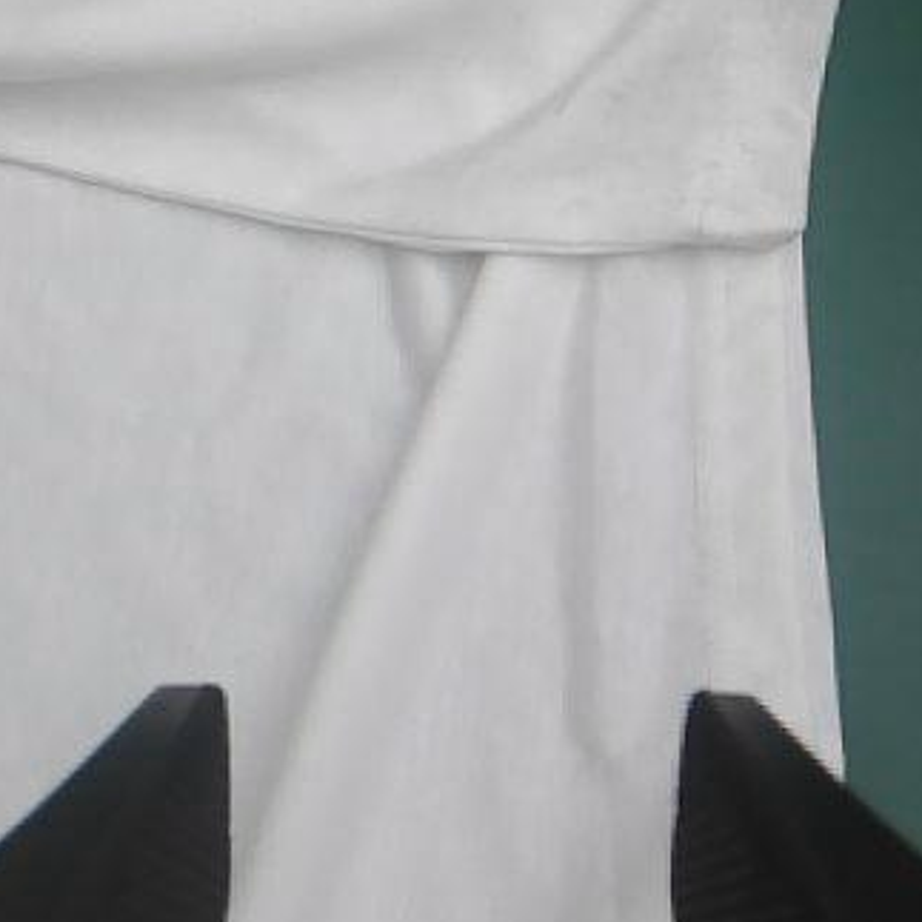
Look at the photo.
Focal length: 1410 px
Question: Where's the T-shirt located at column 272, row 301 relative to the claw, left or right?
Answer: left

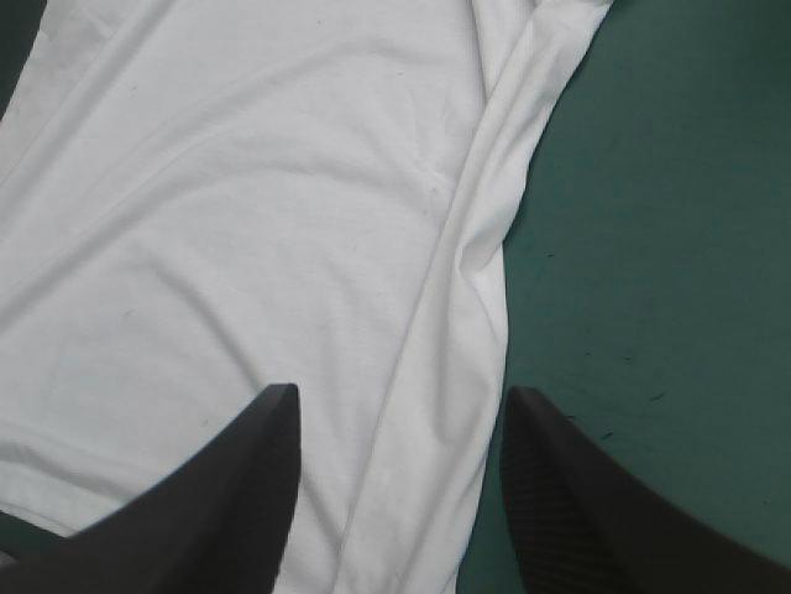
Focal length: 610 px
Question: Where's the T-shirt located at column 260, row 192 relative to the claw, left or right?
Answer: left

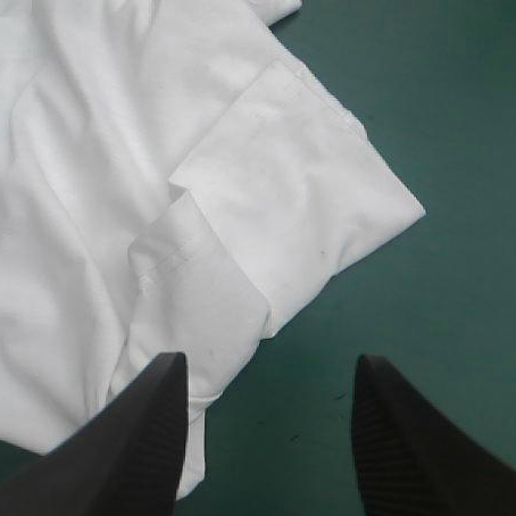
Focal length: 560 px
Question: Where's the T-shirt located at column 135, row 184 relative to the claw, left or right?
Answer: left

